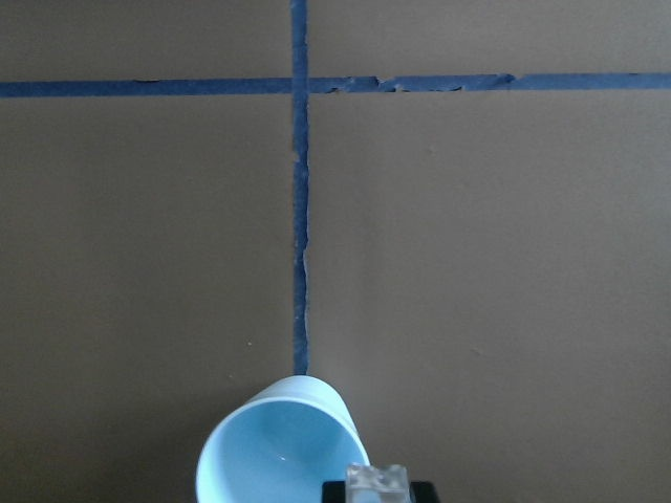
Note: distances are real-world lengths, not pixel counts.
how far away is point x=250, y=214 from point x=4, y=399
8 inches
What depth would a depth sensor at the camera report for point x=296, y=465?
11 inches
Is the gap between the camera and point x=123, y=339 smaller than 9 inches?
Nope
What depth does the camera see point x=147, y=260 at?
12 inches
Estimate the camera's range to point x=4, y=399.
12 inches
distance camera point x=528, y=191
12 inches
